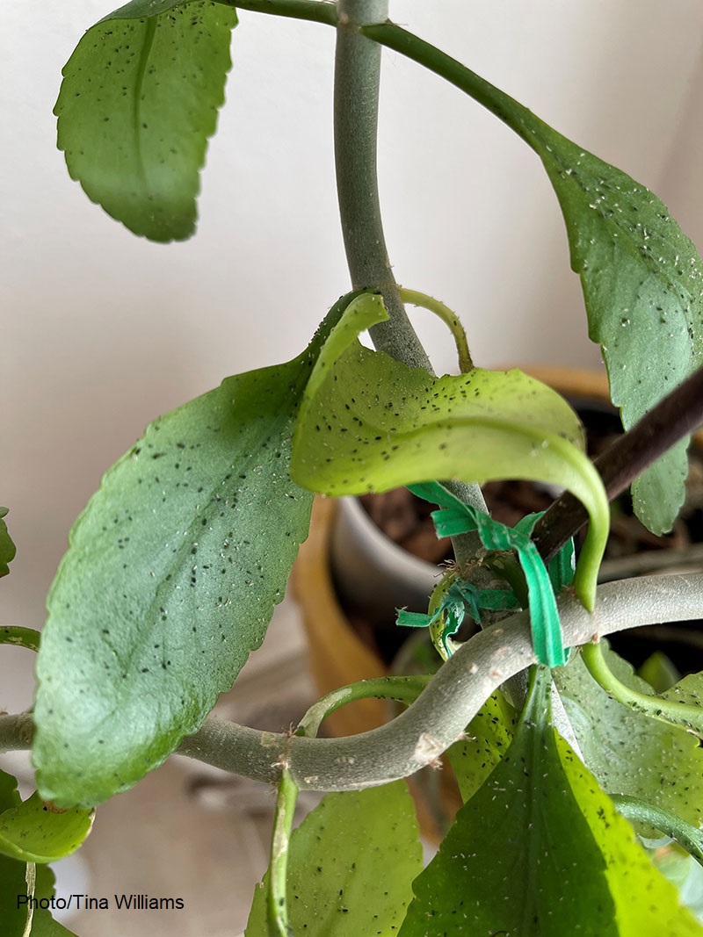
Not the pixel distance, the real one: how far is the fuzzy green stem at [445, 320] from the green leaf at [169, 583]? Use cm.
Around 9.7 cm.
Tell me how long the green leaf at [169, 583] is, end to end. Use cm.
Around 10.9 cm.
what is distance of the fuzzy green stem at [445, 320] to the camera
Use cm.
Around 29.6 cm.
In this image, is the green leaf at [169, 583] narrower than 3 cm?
No.
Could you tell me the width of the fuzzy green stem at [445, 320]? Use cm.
Around 0.3 cm.
